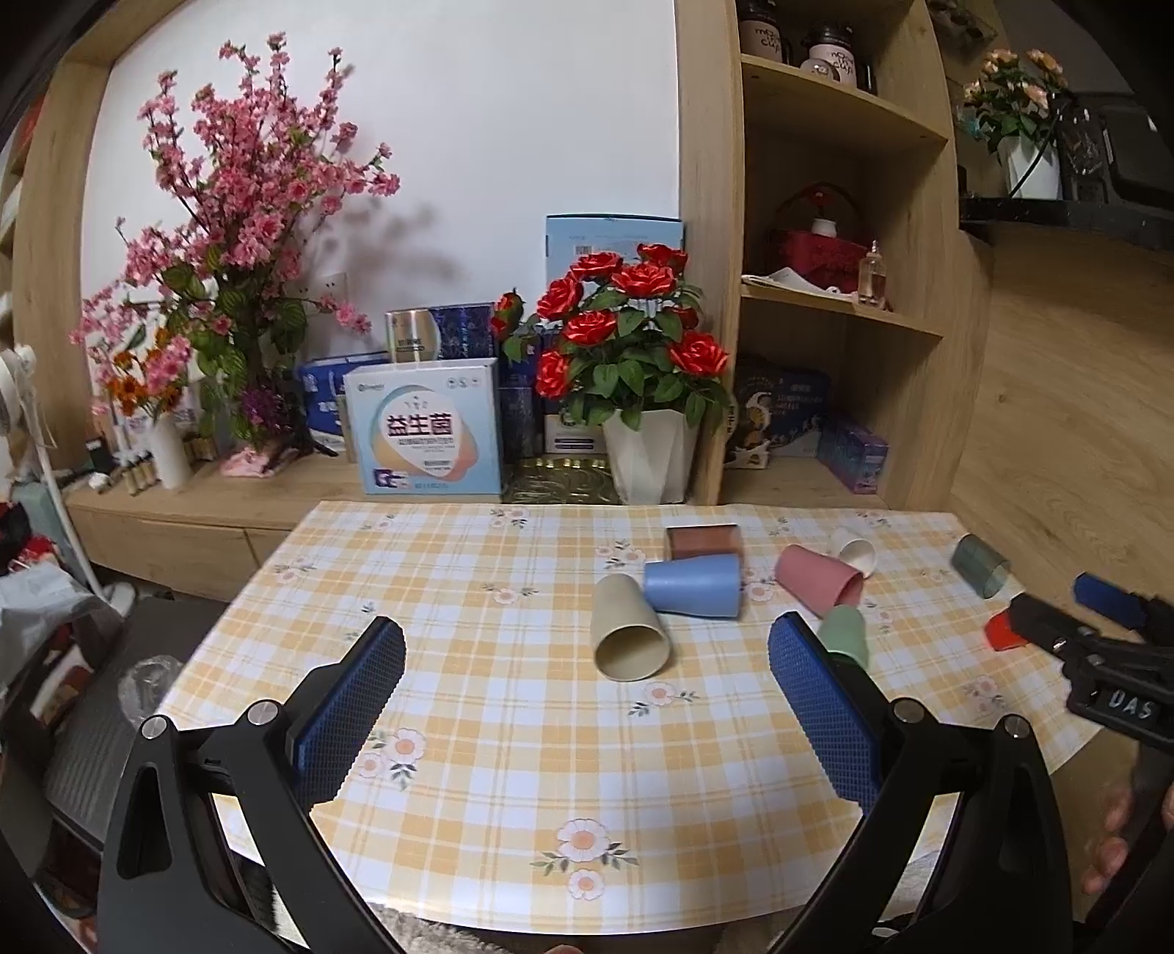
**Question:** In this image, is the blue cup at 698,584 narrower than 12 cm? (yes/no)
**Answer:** Yes.

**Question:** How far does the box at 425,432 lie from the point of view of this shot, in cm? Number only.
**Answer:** 76.2

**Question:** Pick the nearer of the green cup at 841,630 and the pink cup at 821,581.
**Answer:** green cup

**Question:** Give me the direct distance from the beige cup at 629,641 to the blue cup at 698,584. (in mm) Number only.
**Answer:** 96

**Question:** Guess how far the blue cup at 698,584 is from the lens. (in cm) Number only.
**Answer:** 46.8

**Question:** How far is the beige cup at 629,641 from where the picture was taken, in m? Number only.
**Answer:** 0.446

